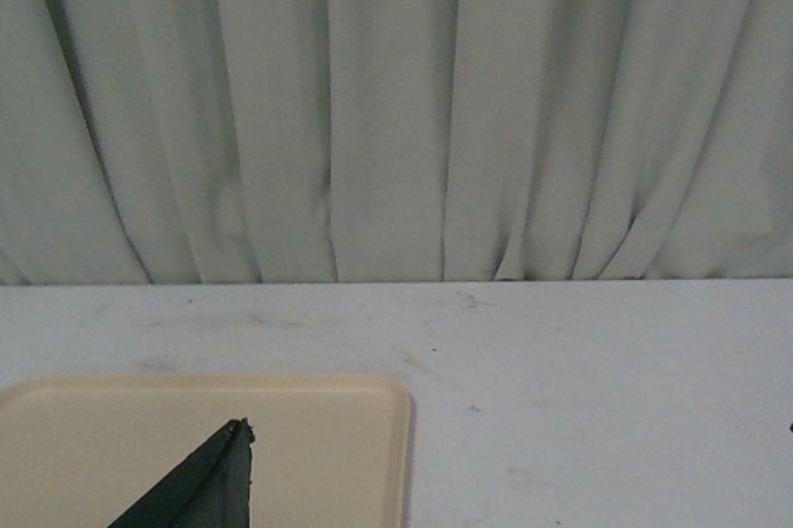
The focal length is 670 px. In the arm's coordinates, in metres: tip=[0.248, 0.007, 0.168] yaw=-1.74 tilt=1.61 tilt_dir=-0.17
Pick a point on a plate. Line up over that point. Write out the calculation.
Plate: at (326, 518)
Spot straight below the gripper: below the picture
Offset right in the picture: about -0.083 m
Offset up in the picture: about 0.210 m
Picture right, in the arm's axes = (cos(yaw), sin(yaw)) = (cos(-1.74), sin(-1.74)) = (-0.168, -0.986)
Picture up, in the arm's axes = (-sin(yaw), cos(yaw)) = (0.986, -0.168)
Move = offset right * picture right + offset up * picture up = -0.083 * (-0.168, -0.986) + 0.210 * (0.986, -0.168) = (0.221, 0.047) m
Goal = tip + move = (0.248, 0.007) + (0.221, 0.047) = (0.469, 0.054) m
Length of the move = sqrt(0.221^2 + 0.047^2) = 0.226 m
Lined up before moving (within 0.02 m)? 0.226 >= 0.02, so no
